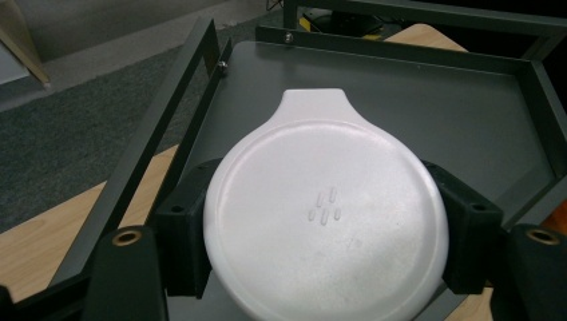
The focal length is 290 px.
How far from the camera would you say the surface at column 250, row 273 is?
The depth is 6.4 cm.
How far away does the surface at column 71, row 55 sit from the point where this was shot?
That's 138.6 cm.
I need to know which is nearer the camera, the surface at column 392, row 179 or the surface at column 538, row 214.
The surface at column 392, row 179 is the nearer one.
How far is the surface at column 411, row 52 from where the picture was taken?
Its depth is about 26.4 cm.
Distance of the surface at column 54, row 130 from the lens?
It's about 116.6 cm away.
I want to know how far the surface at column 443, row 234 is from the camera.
The camera is 6.7 cm from the surface at column 443, row 234.
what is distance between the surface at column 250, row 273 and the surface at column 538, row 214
approx 22.8 cm
